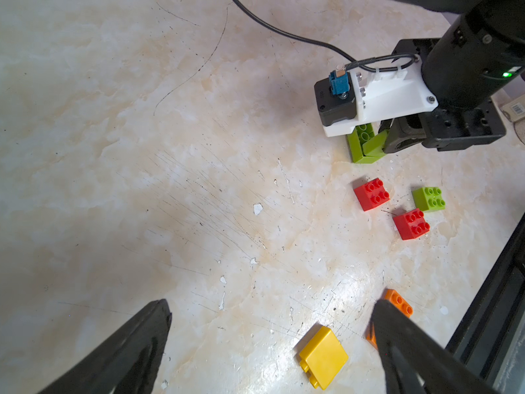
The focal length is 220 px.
Tell me how wide the narrow lime-green brick at (427, 196) is. Answer in m. Digits only.
0.038

Find the distance between the narrow lime-green brick at (427, 196) and the camera. Answer in m. Digits only.
0.313

